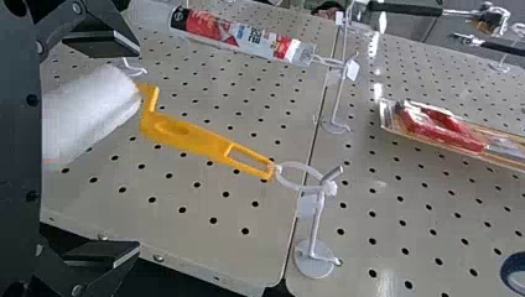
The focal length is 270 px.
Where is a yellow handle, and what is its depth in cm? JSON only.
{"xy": [198, 140], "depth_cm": 16.9}
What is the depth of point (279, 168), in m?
0.17
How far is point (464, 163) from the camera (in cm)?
33.3
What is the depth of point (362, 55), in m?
0.52
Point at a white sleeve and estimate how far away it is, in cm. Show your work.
Position in the image: (87, 121)
Opposite edges: (61, 86), (99, 140)
Size in pixels = sqrt((99 - 61)^2 + (140 - 86)^2) = 66 px
Actual size ≈ 4.2 cm
Depth = focal length * actual size / size in pixels = 270 * 4.2 / 66 = 17.2 cm
